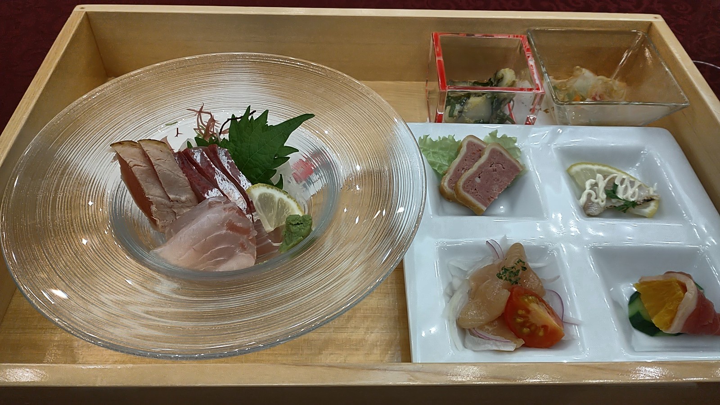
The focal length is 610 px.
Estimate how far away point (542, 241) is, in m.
0.365
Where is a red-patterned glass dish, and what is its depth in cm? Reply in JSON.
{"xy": [482, 80], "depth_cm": 45.6}
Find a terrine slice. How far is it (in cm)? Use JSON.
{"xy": [487, 178], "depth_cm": 39.2}
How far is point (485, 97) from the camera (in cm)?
41.3
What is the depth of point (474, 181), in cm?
39.0
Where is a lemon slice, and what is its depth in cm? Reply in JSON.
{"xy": [605, 171], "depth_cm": 41.0}
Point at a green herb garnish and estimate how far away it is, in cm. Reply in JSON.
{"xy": [258, 145], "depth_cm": 34.0}
